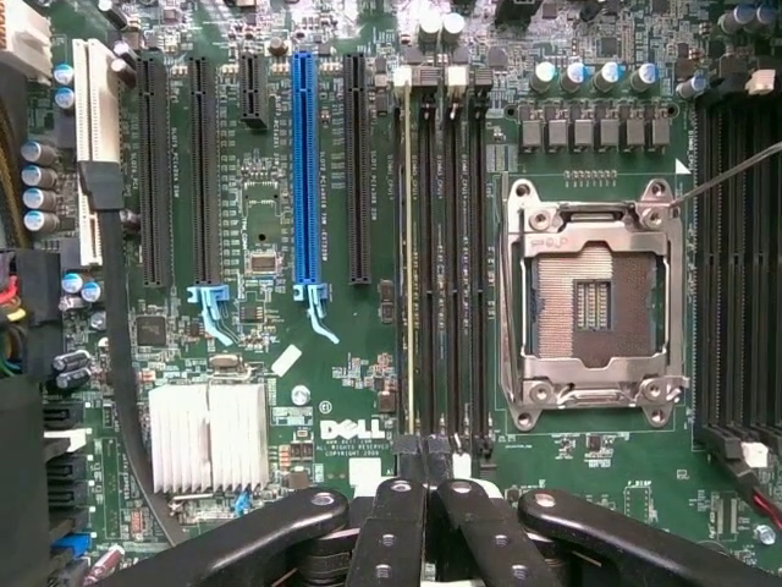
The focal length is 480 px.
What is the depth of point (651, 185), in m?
0.194
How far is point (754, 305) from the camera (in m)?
0.194
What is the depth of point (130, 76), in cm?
18.7
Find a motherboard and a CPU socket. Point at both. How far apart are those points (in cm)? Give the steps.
Motherboard: at (400, 219), depth: about 19.1 cm
CPU socket: at (590, 272), depth: about 19.4 cm
Gap across the image: about 8.0 cm
Depth gap = 19.4 - 19.1 = 0.3 cm
Total distance = sqrt(gap across the image^2 + depth gap^2) = sqrt(8.0^2 + 0.3^2) = 8.0 cm
